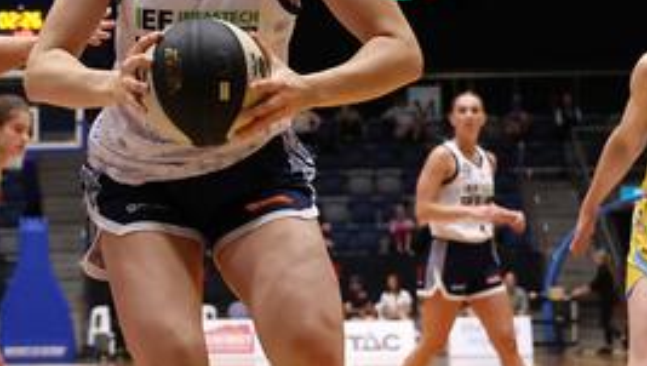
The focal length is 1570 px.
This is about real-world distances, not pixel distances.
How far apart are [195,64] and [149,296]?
625 millimetres

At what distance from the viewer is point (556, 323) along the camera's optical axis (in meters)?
21.4

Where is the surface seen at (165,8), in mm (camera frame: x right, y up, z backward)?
(-371, 412, -3692)

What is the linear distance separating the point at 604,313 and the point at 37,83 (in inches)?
697

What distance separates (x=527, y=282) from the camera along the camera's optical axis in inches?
853

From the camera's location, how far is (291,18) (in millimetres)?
3797

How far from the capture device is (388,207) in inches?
903

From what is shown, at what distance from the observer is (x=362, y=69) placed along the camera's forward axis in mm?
3631

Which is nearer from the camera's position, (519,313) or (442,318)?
(442,318)

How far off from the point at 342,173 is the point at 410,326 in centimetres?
464

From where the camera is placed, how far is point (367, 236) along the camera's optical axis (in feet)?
73.4

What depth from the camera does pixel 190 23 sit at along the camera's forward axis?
131 inches

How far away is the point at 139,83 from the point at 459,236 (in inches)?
261

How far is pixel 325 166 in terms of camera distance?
2393cm

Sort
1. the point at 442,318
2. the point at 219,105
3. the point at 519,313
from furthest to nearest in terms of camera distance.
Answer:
the point at 519,313, the point at 442,318, the point at 219,105

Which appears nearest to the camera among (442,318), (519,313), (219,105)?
(219,105)

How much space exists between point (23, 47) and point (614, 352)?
57.5ft

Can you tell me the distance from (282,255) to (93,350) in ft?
56.5

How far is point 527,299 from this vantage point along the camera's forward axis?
2117 cm

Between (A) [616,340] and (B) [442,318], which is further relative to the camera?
(A) [616,340]

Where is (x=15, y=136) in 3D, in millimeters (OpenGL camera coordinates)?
(-1392, 207, -7045)

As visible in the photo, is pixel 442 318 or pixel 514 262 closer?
pixel 442 318

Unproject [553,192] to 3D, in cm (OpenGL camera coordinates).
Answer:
(335, -13, -2335)
